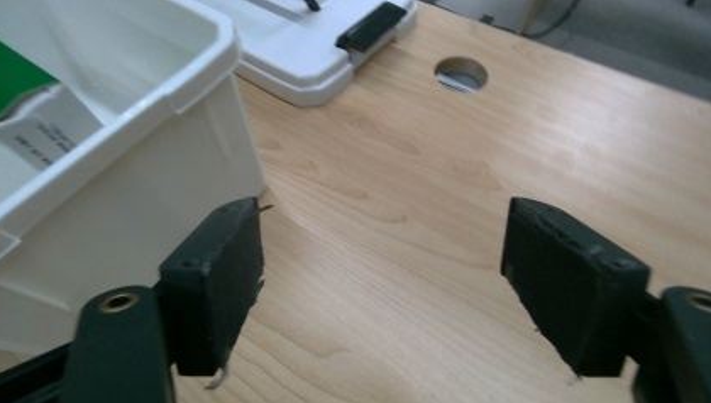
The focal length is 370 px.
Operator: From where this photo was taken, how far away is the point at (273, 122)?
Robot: Estimated at 31 cm.
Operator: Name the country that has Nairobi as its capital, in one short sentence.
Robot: Nairobi is the capital of Kenya.
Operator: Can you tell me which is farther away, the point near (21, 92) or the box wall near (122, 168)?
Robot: The box wall is deeper.
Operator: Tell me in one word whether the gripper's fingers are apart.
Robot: Yes
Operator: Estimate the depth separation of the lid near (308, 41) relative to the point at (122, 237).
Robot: By about 15 cm.
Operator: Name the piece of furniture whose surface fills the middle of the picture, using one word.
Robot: Table
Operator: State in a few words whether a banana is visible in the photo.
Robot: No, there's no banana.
